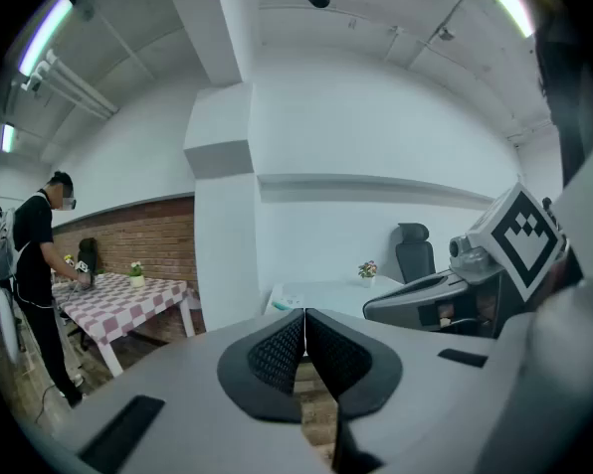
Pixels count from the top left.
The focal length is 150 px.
How much distance separates the camera from the point at column 182, row 195 (m)?
0.961
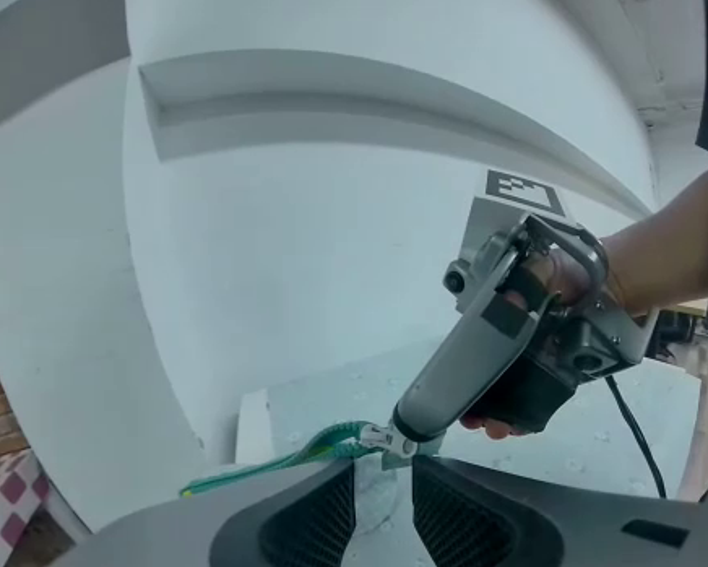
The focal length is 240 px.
How much distance separates the camera from the point at column 377, row 415 (m)?
0.367
